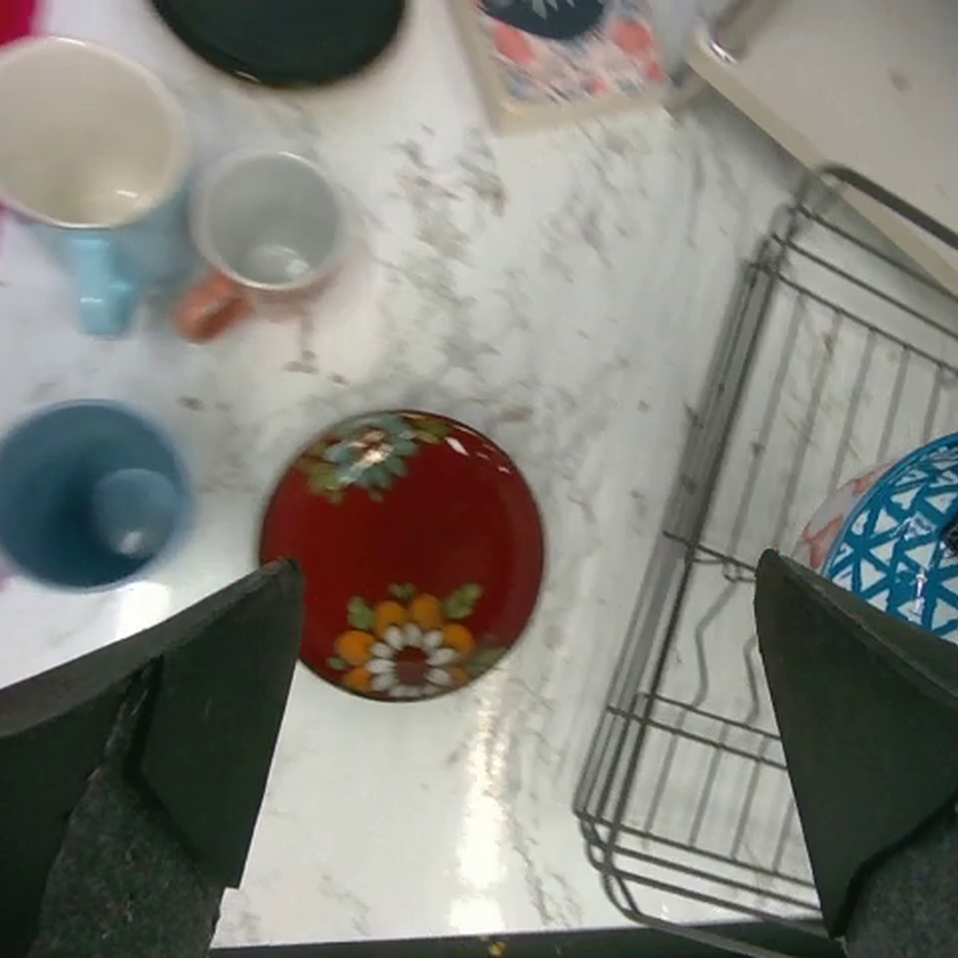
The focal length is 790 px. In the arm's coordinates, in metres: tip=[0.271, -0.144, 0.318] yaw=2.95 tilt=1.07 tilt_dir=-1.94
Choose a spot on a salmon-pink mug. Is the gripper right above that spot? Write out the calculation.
Salmon-pink mug: pixel (270, 214)
Spot straight below the gripper: (362, 602)
Error right in the image ≈ -0.059 m
Error up in the image ≈ 0.191 m
Image right, in the arm's axes = (cos(yaw), sin(yaw)) = (cos(2.95), sin(2.95)) = (-0.982, 0.190)
Image up, in the arm's axes = (-sin(yaw), cos(yaw)) = (-0.190, -0.982)
Move = error right * image right + error up * image up = -0.059 * (-0.982, 0.190) + 0.191 * (-0.190, -0.982) = (0.022, -0.199) m
Target = tip + move = (0.271, -0.144) + (0.022, -0.199) = (0.293, -0.343) m
Distance to move = sqrt(0.022^2 + (-0.199)^2) = 0.200 m
Lined up (within 0.02 m)? 0.200 >= 0.02, so no
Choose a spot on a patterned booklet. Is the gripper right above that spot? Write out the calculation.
Patterned booklet: pixel (553, 60)
Spot straight below the gripper: (362, 602)
Error right in the image ≈ 0.101 m
Error up in the image ≈ 0.330 m
Image right, in the arm's axes = (cos(yaw), sin(yaw)) = (cos(2.95), sin(2.95)) = (-0.982, 0.190)
Image up, in the arm's axes = (-sin(yaw), cos(yaw)) = (-0.190, -0.982)
Move = error right * image right + error up * image up = 0.101 * (-0.982, 0.190) + 0.330 * (-0.190, -0.982) = (-0.162, -0.305) m
Target = tip + move = (0.271, -0.144) + (-0.162, -0.305) = (0.109, -0.449) m
Distance to move = sqrt((-0.162)^2 + (-0.305)^2) = 0.345 m
Lined up (within 0.02 m)? 0.345 >= 0.02, so no
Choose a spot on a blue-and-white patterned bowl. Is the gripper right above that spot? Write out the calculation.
Blue-and-white patterned bowl: pixel (891, 557)
Spot straight below the gripper: (362, 602)
Error right in the image ≈ 0.132 m
Error up in the image ≈ 0.009 m
Image right, in the arm's axes = (cos(yaw), sin(yaw)) = (cos(2.95), sin(2.95)) = (-0.982, 0.190)
Image up, in the arm's axes = (-sin(yaw), cos(yaw)) = (-0.190, -0.982)
Move = error right * image right + error up * image up = 0.132 * (-0.982, 0.190) + 0.009 * (-0.190, -0.982) = (-0.131, 0.016) m
Target = tip + move = (0.271, -0.144) + (-0.131, 0.016) = (0.140, -0.128) m
Distance to move = sqrt((-0.131)^2 + 0.016^2) = 0.132 m
Lined up (within 0.02 m)? 0.132 >= 0.02, so no
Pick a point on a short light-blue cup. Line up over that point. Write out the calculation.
Short light-blue cup: pixel (70, 134)
Spot straight below the gripper: (362, 602)
Error right in the image ≈ -0.144 m
Error up in the image ≈ 0.205 m
Image right, in the arm's axes = (cos(yaw), sin(yaw)) = (cos(2.95), sin(2.95)) = (-0.982, 0.190)
Image up, in the arm's axes = (-sin(yaw), cos(yaw)) = (-0.190, -0.982)
Move = error right * image right + error up * image up = -0.144 * (-0.982, 0.190) + 0.205 * (-0.190, -0.982) = (0.102, -0.229) m
Target = tip + move = (0.271, -0.144) + (0.102, -0.229) = (0.373, -0.373) m
Distance to move = sqrt(0.102^2 + (-0.229)^2) = 0.251 m
Lined up already (within 0.02 m)? 0.251 >= 0.02, so no
